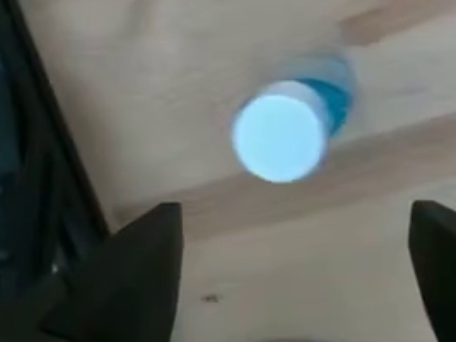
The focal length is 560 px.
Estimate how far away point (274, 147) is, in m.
0.142
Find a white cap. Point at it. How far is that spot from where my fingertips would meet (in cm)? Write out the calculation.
Where the fingertips would meet: at (293, 220), depth ~ 11.0 cm
White cap: at (280, 123), depth ~ 14.1 cm
Ahead = object depth - fingertip depth = 14.1 - 11.0 = 3.1 cm
Right of the fingertips ~ 0.0 cm
Down from the fingertips ~ -1.9 cm
Total distance = sqrt(ahead**2 + right**2 + down**2) = sqrt(3.1**2 + 0.0**2 + (-1.9)**2) = 3.6 cm
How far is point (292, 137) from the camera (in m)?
0.141
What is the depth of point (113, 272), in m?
0.074
